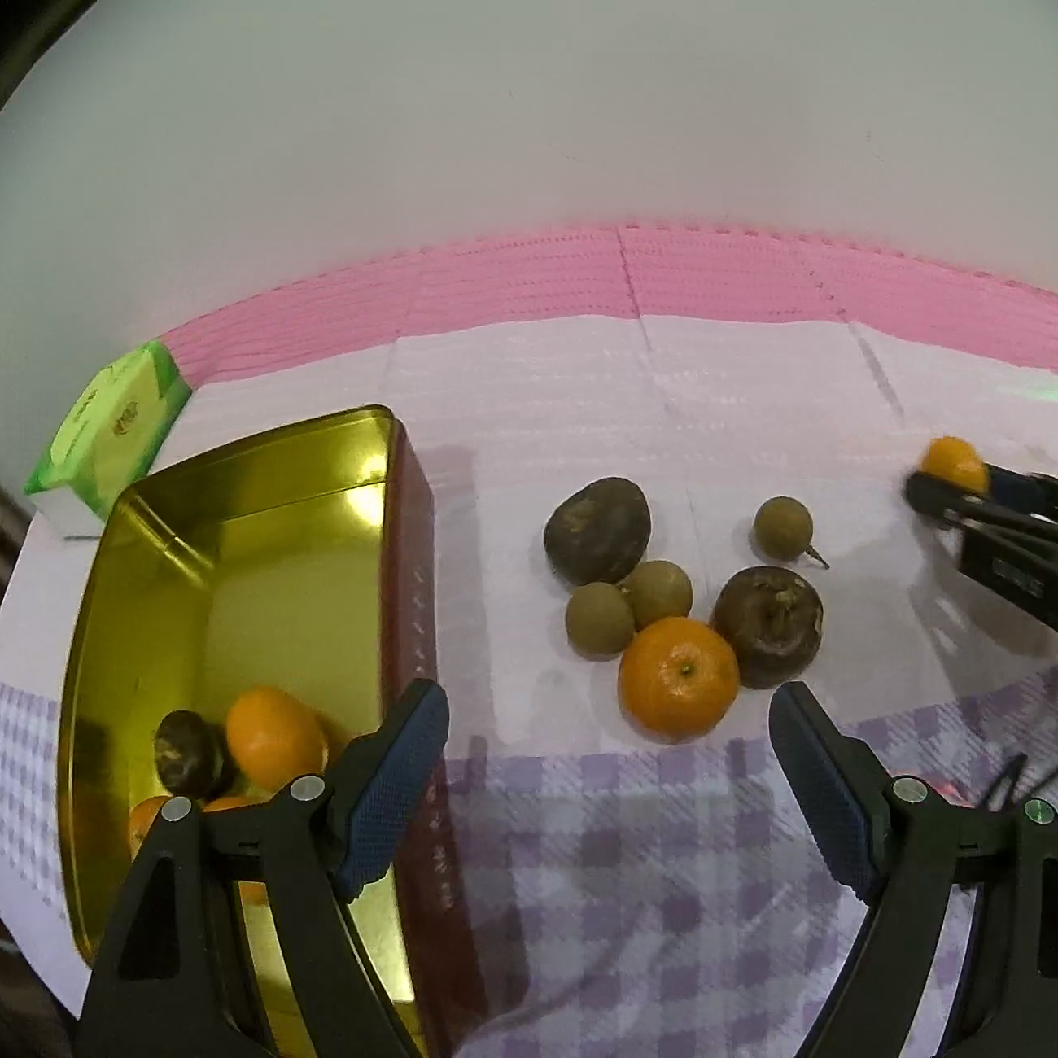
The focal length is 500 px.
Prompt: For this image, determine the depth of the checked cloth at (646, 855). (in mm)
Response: roughly 144 mm

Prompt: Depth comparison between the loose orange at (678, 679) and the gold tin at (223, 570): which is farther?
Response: the gold tin

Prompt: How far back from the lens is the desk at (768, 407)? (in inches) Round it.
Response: roughly 10 in

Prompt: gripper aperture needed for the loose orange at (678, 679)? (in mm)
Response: roughly 38 mm

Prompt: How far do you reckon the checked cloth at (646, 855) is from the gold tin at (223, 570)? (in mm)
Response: roughly 234 mm

